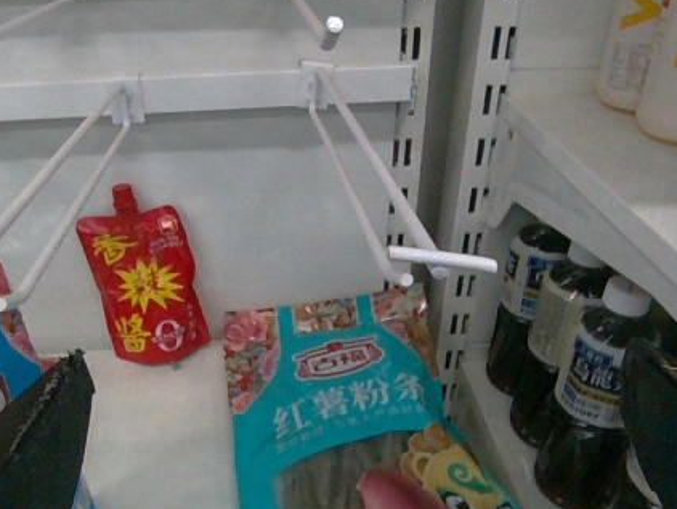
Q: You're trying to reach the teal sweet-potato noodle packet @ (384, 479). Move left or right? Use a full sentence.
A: Relative to the end effector, the teal sweet-potato noodle packet @ (384, 479) falls on the right.
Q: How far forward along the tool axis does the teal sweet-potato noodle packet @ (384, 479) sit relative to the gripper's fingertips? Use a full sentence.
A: Only counting the approach direction, the teal sweet-potato noodle packet @ (384, 479) is forward of the fingertip plane by 0.222 m.
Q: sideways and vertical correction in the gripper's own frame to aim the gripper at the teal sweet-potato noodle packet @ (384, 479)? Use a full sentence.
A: Aligning the claw with the teal sweet-potato noodle packet @ (384, 479) in the gripper's own frame takes 0.054 m to the right and 0.296 m down.
